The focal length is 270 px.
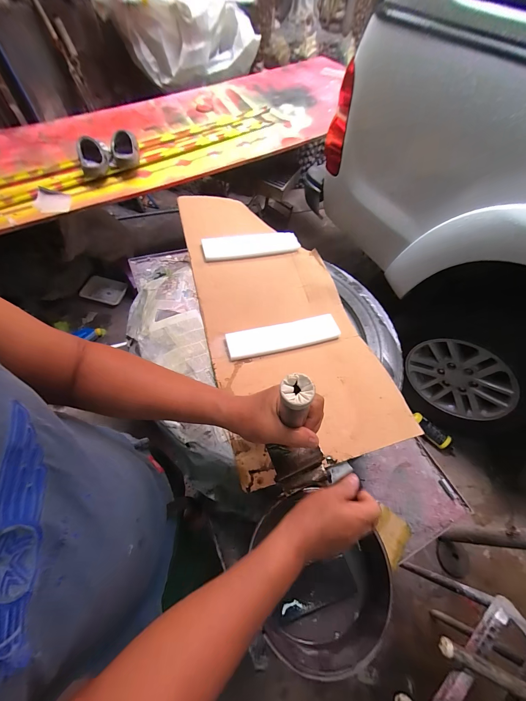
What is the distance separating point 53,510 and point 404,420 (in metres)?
0.583

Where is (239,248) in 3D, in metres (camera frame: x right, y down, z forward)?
(-0.069, -0.294, 0.779)

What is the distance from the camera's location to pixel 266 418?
0.311 meters

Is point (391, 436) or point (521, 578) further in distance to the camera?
point (521, 578)

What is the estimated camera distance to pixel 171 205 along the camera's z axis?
7.684 feet

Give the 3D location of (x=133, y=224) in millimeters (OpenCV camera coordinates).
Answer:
(-1050, -1026, 2189)

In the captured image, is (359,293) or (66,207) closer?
(359,293)

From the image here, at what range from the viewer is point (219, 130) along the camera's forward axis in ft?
4.675

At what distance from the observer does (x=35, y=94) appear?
160.9 cm

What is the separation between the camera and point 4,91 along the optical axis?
1482mm

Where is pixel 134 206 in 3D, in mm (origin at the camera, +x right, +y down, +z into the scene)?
(-1096, -1222, 2291)

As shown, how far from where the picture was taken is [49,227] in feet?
4.483

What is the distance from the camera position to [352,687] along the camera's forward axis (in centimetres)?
102.1

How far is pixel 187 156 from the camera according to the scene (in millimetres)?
1239

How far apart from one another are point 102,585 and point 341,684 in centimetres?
136.4

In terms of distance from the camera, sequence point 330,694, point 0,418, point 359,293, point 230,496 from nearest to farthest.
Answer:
point 0,418 → point 230,496 → point 359,293 → point 330,694

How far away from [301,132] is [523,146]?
903 mm

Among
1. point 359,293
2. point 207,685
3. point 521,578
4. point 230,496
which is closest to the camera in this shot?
point 207,685

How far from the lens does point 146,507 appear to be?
0.373 m

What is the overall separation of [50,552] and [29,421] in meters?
0.115

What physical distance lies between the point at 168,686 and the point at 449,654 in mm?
733

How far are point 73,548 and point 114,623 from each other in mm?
131

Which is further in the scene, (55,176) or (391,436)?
(55,176)
